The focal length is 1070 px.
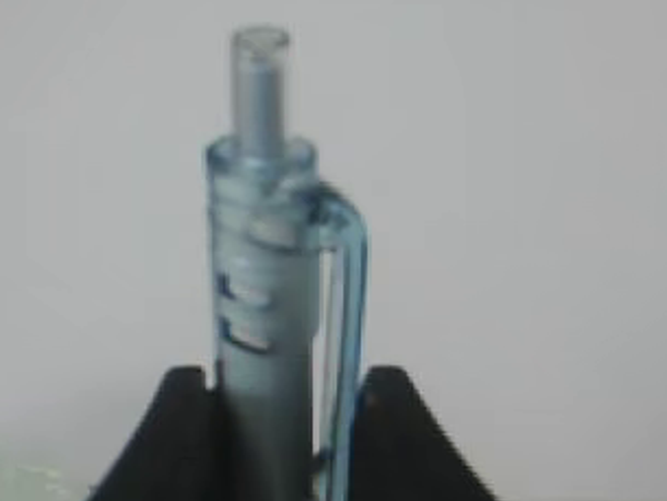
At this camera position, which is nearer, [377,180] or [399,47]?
[377,180]

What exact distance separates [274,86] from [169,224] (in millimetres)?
467

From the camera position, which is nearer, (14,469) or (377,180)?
(14,469)

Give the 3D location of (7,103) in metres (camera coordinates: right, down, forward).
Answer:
(-0.224, -0.100, 0.724)

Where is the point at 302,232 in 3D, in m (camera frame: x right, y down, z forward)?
(-0.003, -0.002, 0.097)

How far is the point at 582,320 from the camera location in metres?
0.414

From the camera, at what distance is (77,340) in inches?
20.67

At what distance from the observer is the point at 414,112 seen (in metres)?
0.538

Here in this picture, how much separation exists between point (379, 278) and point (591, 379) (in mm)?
110

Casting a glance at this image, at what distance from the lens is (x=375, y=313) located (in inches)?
18.03

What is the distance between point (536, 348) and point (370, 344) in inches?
2.78

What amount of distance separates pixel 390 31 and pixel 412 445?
0.516 metres

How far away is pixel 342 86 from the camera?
0.578m

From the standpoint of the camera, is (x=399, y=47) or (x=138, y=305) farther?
(x=399, y=47)

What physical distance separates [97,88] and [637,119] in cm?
36.1

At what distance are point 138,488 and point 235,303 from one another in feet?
0.064

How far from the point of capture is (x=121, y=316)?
523mm

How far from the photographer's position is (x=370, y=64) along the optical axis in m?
0.580

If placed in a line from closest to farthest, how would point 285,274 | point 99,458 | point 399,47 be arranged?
point 285,274, point 99,458, point 399,47

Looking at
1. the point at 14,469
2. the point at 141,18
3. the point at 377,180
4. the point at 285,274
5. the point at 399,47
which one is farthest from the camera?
the point at 141,18

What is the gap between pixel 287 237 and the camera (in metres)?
0.097

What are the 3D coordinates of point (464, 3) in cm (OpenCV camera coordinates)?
(7.2, -13.5, 58.3)

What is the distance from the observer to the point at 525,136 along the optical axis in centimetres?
49.3
